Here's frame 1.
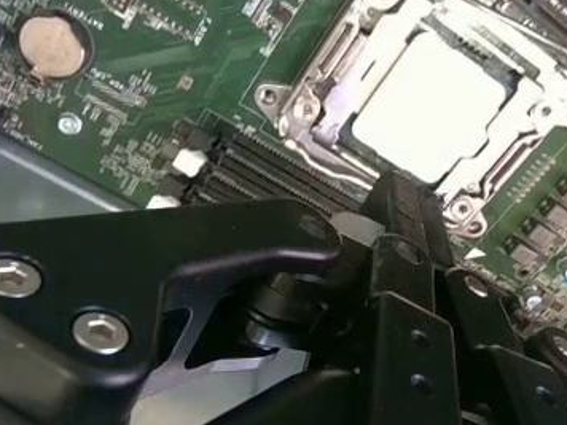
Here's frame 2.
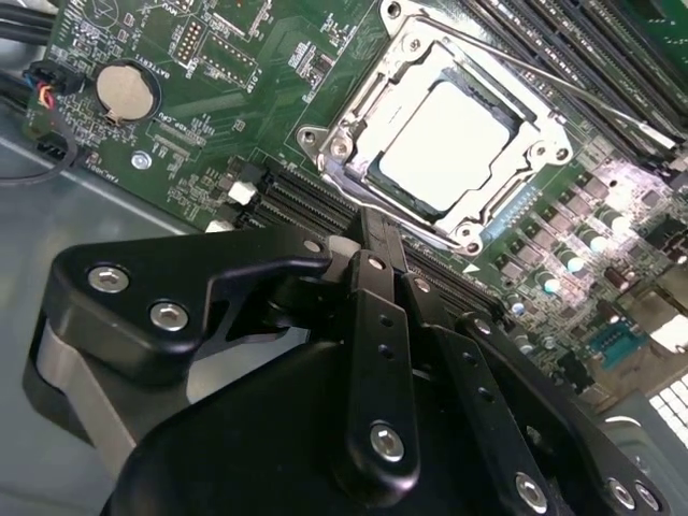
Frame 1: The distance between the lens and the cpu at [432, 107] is 21.5cm.
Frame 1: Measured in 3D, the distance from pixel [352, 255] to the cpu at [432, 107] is 11.2cm.
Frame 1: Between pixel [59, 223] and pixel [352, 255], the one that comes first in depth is pixel [59, 223].
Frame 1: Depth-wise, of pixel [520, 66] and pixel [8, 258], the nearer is pixel [8, 258].
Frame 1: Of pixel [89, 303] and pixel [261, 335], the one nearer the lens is pixel [89, 303].
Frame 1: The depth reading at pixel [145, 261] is 8.7cm.
